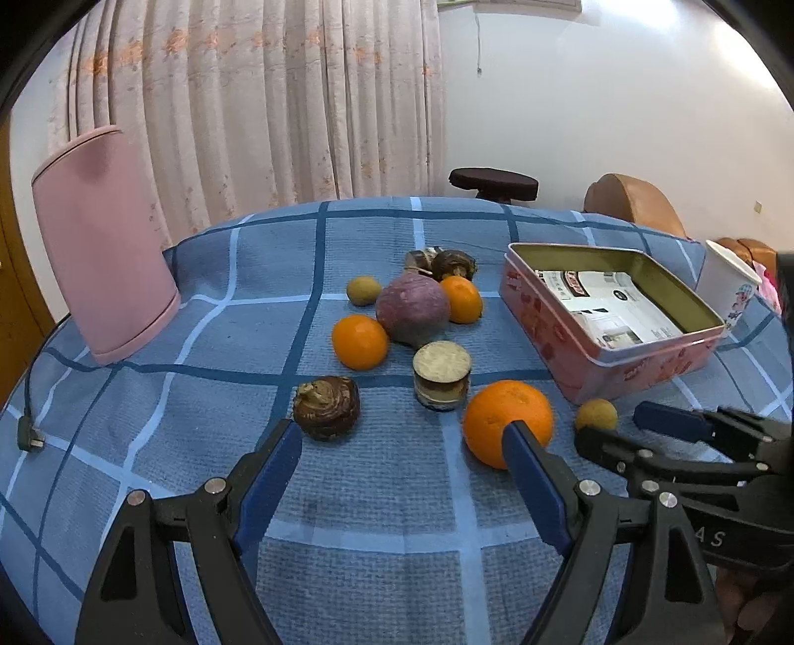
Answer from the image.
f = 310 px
- the dark brown fruit at (325, 406) depth from viewpoint (inches): 6
- 3D distance between the dark brown fruit at (325, 406) and the purple round fruit at (413, 309) (inches): 3
- measured depth of the purple round fruit at (413, 309) (inches): 8
